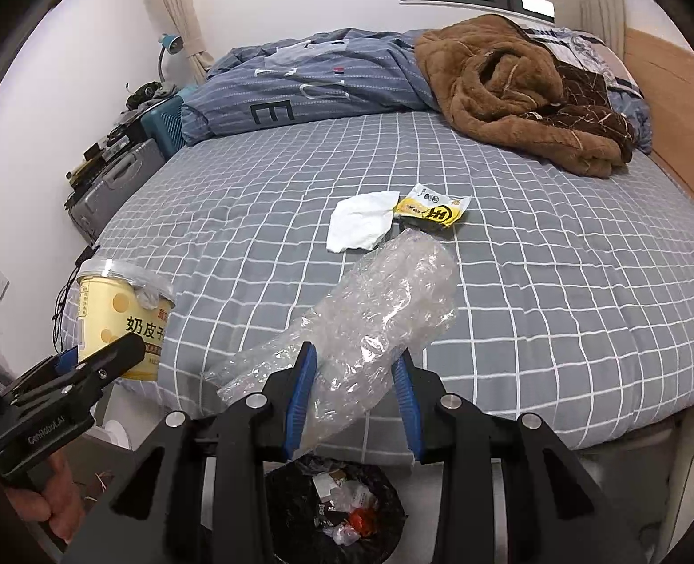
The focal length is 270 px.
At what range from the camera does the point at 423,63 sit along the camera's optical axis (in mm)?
617

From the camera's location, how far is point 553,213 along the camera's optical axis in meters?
0.352

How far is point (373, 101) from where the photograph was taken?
730 mm

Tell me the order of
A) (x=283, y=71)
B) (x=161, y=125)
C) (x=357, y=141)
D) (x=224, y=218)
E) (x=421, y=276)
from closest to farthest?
(x=421, y=276)
(x=224, y=218)
(x=357, y=141)
(x=283, y=71)
(x=161, y=125)

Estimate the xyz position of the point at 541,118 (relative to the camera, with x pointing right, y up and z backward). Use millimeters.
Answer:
(462, 396, -445)

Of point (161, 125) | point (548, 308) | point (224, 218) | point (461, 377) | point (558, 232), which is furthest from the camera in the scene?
point (161, 125)

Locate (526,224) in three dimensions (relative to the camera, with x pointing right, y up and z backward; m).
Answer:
(0.274, 0.089, -0.347)

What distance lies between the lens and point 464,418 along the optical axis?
0.210ft

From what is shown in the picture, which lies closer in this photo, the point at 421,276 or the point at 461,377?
the point at 421,276

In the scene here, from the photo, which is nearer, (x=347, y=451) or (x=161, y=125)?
(x=347, y=451)

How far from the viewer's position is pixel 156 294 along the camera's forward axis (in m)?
0.146

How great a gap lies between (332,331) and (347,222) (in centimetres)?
27.7

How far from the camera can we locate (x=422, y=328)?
4.18 inches

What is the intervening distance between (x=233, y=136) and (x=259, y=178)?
50.6 cm

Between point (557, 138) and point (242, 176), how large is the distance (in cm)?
74.1

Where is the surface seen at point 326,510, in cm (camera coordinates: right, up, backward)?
(-5.5, -54.5, -48.4)

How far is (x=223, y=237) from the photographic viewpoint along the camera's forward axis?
0.431m

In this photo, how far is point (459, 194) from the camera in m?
0.409

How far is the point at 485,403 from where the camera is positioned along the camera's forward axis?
21.4cm

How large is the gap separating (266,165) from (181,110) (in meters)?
0.709

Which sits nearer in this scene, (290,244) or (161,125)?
(290,244)

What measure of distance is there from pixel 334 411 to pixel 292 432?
0.043 metres

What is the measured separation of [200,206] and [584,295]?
2.339 ft
